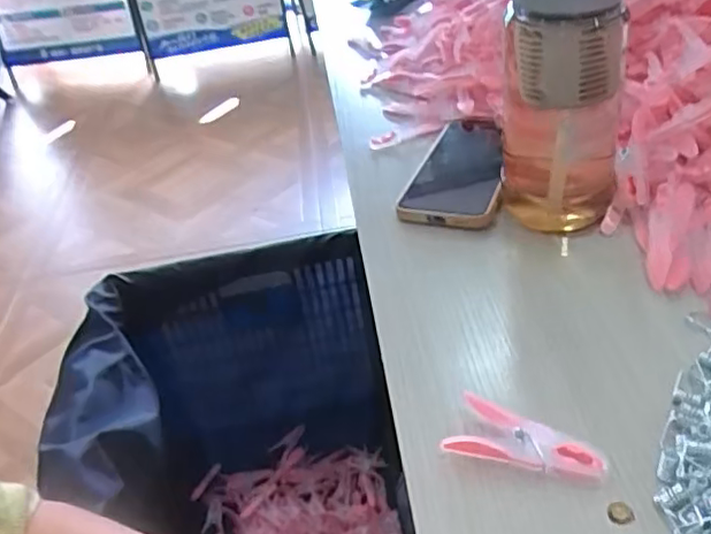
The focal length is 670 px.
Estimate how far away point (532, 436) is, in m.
0.337
